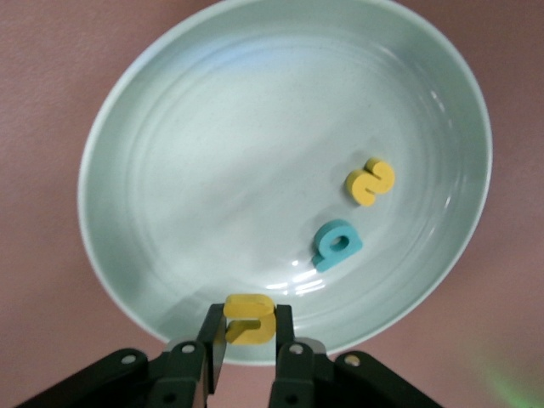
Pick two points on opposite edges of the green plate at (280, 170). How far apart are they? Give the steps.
Real span: about 19.2 cm
Opposite edges: (79, 176), (490, 176)
Apparent span = 490 - 79 = 411 px
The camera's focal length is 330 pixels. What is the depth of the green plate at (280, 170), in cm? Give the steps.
Distance from the camera = focal length * real span / apparent span = 330 * 19.2 / 411 = 15.4 cm
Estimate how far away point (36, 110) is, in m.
0.14
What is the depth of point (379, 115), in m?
0.16
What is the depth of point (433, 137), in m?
0.17
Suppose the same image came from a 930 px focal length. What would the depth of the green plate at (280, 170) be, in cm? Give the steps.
Distance from the camera = focal length * real span / apparent span = 930 * 19.2 / 411 = 43.4 cm
